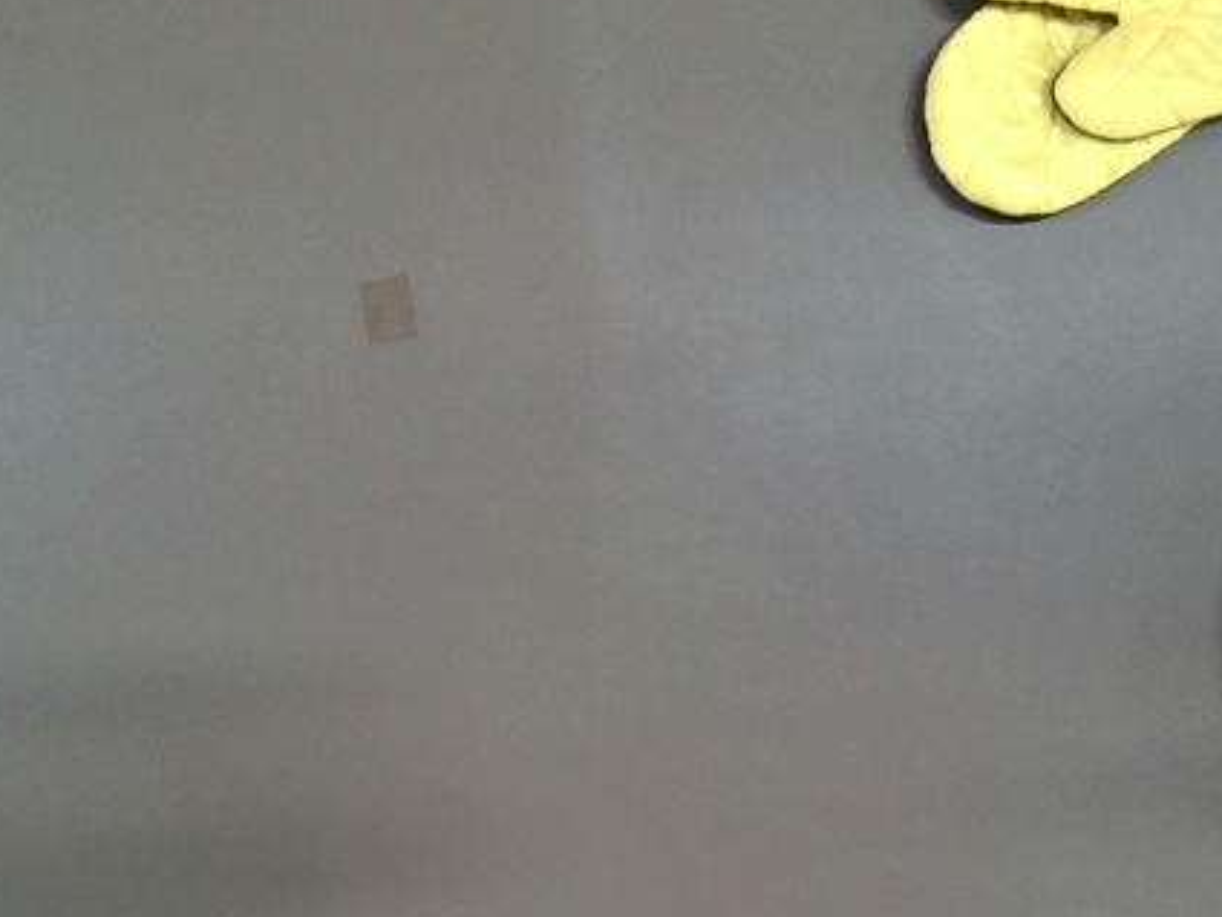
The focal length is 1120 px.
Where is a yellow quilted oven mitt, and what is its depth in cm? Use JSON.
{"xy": [1004, 145], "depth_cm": 52.1}
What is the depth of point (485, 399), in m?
0.540
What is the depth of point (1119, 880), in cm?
58.5
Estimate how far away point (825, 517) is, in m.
0.555
